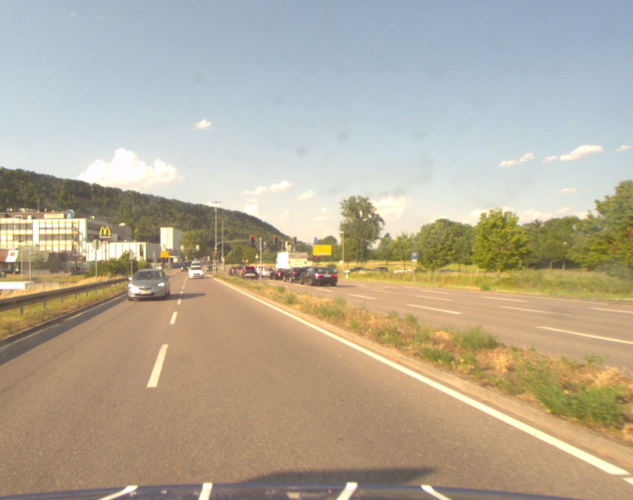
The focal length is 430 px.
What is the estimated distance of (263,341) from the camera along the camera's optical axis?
898 cm

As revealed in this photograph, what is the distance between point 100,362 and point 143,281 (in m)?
12.8

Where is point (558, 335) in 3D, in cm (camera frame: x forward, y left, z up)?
(1127, -516, -198)

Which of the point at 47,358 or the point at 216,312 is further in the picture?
the point at 216,312

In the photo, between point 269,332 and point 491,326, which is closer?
point 269,332

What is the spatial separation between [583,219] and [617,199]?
2.48 metres

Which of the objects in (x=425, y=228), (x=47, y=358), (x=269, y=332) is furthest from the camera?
(x=425, y=228)

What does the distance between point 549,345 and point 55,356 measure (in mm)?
9666

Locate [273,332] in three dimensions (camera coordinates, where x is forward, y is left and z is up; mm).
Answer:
(10204, 1127, -1977)

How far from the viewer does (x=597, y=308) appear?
2090 cm

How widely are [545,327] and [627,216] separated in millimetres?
32627

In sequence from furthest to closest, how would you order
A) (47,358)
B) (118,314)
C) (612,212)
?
(612,212) → (118,314) → (47,358)

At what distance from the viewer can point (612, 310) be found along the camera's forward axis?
19890mm

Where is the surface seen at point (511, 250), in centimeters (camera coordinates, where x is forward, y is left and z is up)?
(5455, -2032, -28)

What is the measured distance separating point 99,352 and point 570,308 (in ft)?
60.7

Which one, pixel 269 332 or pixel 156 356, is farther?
pixel 269 332

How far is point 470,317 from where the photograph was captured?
14.4 meters

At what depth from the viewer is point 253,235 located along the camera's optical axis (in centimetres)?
7029

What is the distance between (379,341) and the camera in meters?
8.32

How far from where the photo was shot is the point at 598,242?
1623 inches

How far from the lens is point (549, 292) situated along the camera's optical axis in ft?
95.7

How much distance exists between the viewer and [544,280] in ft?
113

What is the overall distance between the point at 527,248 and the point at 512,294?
2771 cm
